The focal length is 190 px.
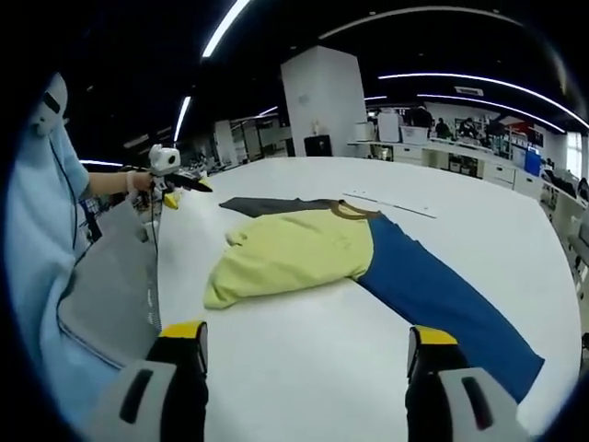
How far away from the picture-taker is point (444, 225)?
0.351 m

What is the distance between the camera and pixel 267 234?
0.387 meters

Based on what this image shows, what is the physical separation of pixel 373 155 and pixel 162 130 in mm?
5695

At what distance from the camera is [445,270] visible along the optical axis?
0.788 ft

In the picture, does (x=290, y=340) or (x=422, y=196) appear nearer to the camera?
(x=290, y=340)

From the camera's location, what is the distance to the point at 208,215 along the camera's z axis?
63.4 centimetres

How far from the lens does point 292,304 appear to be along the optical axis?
24.9 centimetres

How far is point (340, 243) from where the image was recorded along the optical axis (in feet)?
1.146

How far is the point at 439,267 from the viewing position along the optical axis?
24.8 cm

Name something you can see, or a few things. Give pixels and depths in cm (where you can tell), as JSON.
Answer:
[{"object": "grey sleeve", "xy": [267, 206], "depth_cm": 58.7}, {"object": "tabletop", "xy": [322, 378], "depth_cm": 15.4}, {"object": "shirt", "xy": [294, 253]}]

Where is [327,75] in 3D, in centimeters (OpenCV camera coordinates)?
(34.4, -246.2, 223.7)

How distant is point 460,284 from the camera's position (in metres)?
0.209

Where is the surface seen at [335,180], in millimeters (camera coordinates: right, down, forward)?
(122, -222, 749)

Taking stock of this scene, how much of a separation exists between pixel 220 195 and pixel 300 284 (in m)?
0.751

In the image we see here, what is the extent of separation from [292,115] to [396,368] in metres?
3.660

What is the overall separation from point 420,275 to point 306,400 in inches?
8.73

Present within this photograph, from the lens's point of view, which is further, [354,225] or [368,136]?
[368,136]

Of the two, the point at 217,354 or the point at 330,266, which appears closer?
the point at 217,354
